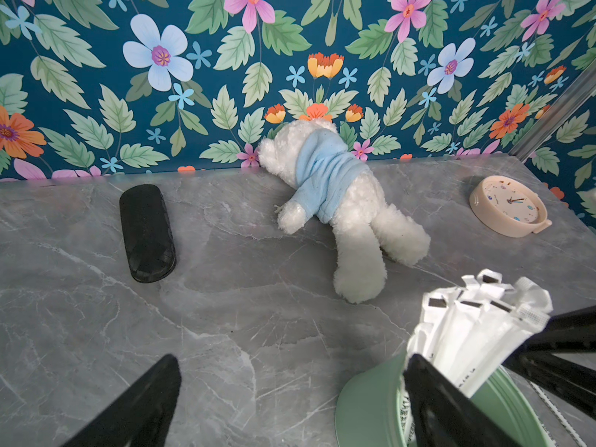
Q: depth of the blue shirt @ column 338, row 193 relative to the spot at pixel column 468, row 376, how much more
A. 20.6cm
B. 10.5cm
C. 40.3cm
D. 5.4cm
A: A. 20.6cm
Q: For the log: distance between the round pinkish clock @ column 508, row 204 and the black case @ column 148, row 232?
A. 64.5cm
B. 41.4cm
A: A. 64.5cm
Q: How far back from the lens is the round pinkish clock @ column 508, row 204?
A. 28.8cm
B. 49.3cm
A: B. 49.3cm
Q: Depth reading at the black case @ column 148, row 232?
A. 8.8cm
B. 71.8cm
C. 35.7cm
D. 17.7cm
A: C. 35.7cm
